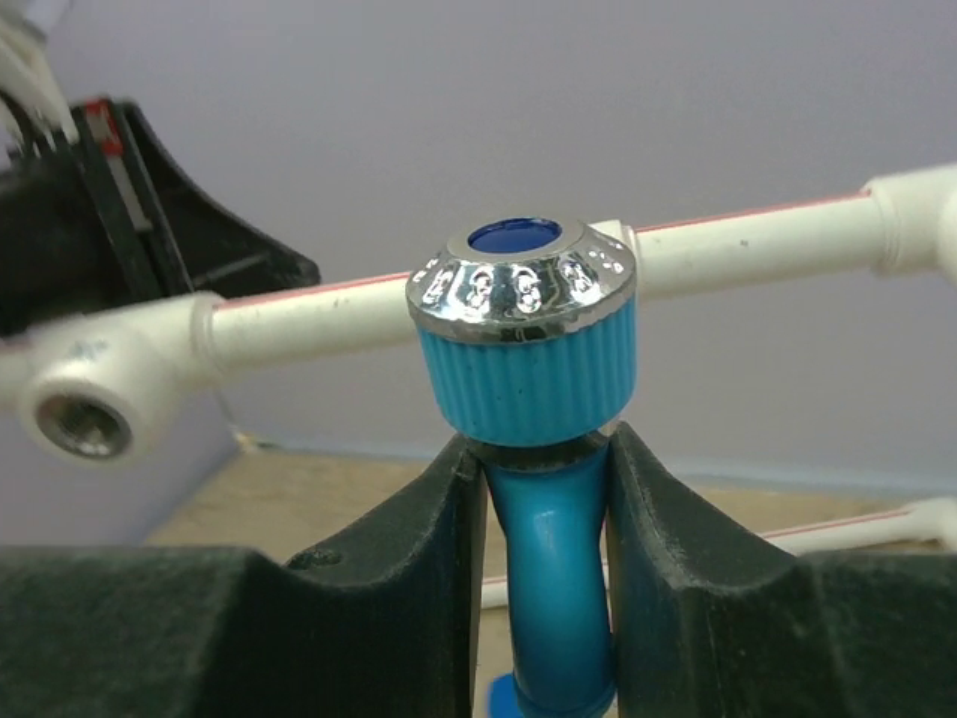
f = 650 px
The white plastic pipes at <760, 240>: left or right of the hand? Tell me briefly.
From what I can see, right.
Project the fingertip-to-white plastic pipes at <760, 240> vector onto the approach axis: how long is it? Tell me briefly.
Roughly 8.5 centimetres ahead of the tips.
